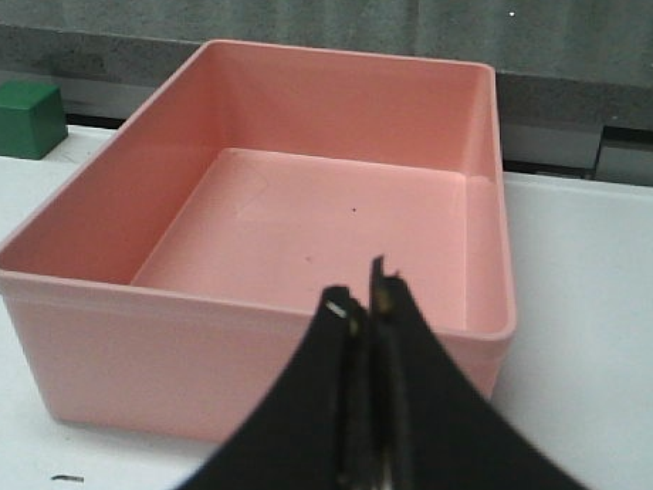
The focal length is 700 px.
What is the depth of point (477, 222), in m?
0.47
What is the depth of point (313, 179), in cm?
58.2
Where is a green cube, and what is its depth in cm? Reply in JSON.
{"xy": [22, 115], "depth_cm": 58.0}
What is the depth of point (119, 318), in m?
0.32
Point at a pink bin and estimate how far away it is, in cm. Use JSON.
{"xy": [100, 296], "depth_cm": 30.9}
